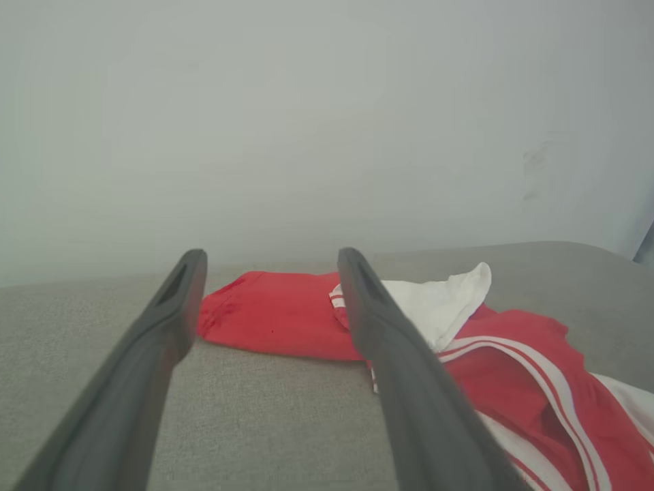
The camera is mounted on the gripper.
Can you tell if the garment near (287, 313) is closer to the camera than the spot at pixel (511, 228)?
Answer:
yep
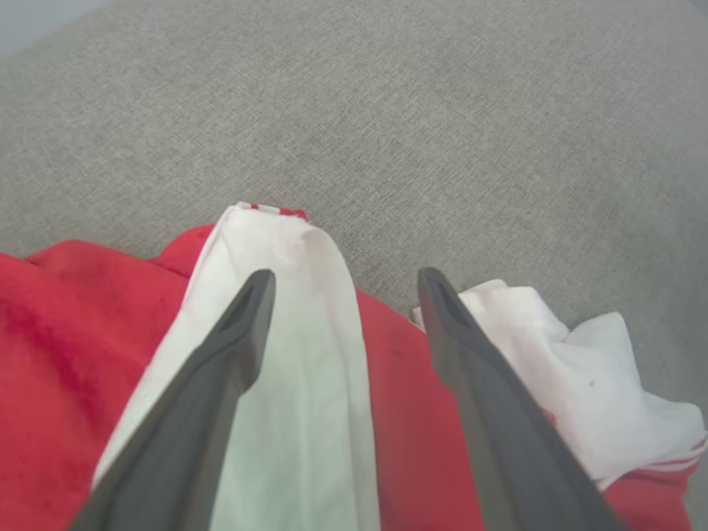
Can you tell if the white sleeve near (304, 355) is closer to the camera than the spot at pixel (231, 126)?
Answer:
yep
